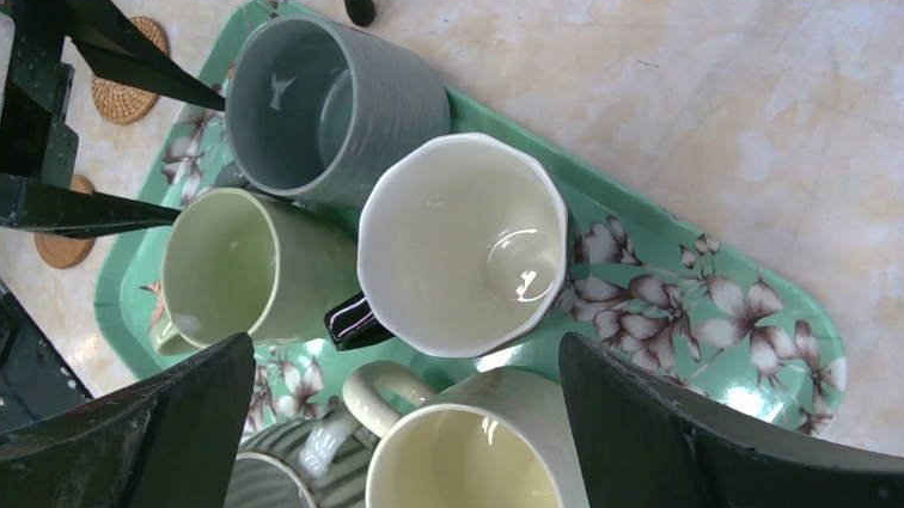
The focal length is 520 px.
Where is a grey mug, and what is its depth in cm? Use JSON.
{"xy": [336, 99], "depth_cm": 33.0}
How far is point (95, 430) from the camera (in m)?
0.077
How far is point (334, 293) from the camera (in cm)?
29.7
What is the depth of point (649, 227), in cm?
26.6
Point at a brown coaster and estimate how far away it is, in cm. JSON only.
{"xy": [122, 102], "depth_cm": 45.7}
